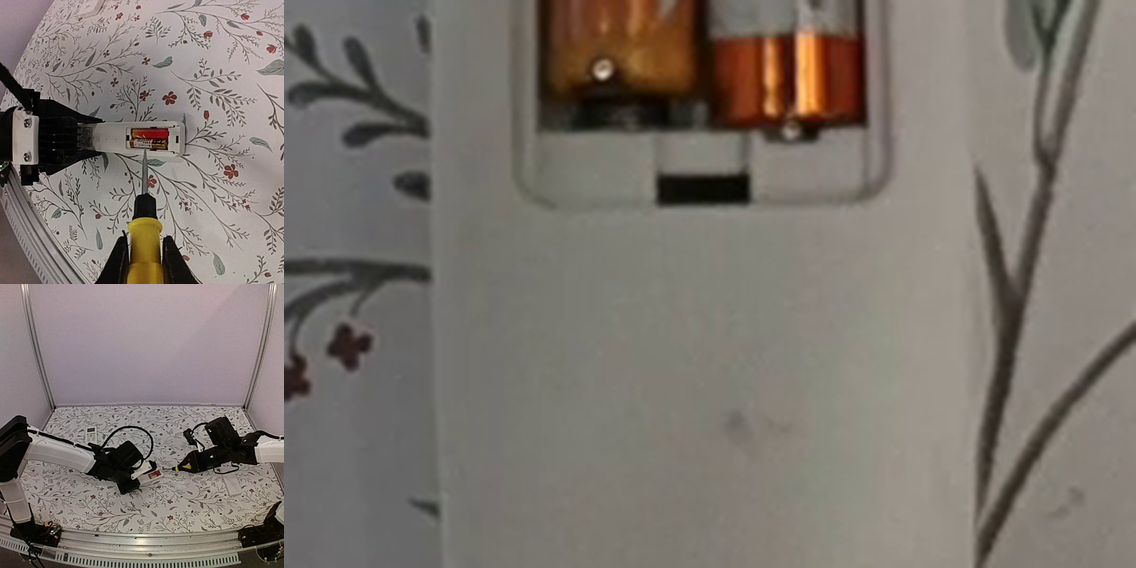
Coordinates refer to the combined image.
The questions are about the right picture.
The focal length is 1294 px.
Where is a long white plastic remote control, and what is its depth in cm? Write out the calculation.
Pixel: (706, 558)
Edge pixels: (433, 266), (974, 259)
Span in pixels = √((974 − 433)² + (266 − 259)²) = 541 px
True span ≈ 3.4 cm
Depth = focal length × true span ÷ span in pixels = 1294 × 3.4 ÷ 541 = 8.1 cm
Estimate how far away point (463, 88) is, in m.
0.081
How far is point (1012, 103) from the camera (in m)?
0.099
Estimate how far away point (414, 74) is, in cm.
10.8
